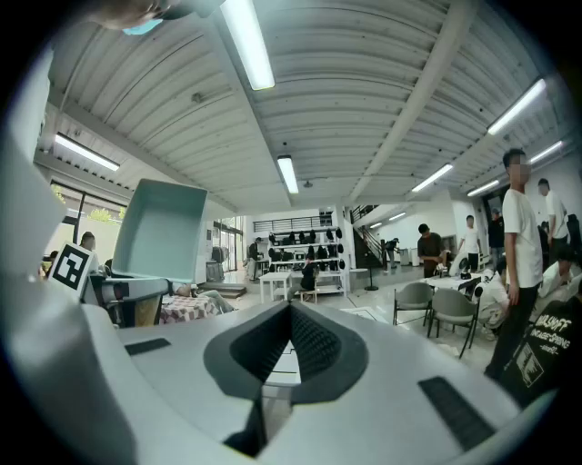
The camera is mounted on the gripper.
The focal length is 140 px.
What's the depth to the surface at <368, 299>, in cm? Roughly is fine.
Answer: It's about 296 cm away.
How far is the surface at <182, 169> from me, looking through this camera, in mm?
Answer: Around 2285 mm.
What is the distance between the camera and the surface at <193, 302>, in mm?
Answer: About 1281 mm from the camera.
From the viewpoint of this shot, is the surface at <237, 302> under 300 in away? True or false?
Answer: True
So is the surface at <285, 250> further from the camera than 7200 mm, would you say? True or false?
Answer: False
